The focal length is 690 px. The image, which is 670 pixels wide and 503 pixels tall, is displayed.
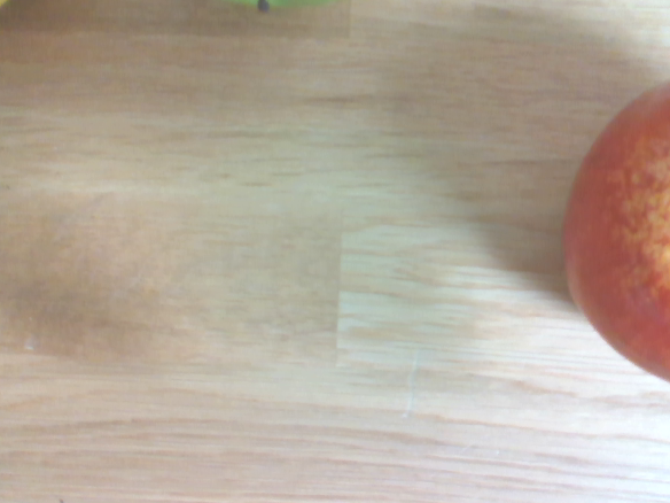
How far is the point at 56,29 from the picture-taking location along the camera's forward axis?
0.214 meters

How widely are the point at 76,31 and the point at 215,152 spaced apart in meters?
0.056

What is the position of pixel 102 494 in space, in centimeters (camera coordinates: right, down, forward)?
(-7.1, 7.4, 21.3)

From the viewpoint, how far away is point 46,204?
21.5 cm

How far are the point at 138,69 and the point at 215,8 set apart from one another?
30 millimetres

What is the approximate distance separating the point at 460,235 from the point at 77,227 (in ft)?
0.386

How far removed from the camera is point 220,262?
0.213m

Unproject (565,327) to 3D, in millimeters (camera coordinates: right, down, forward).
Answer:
(69, 23, 210)

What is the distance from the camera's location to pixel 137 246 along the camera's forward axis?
0.214m

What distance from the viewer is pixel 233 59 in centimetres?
21.4

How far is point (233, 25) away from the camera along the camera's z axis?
214mm

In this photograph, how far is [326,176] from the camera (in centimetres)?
21.3

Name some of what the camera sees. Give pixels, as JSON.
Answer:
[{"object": "red apple", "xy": [640, 238]}]

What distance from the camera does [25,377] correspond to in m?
0.215
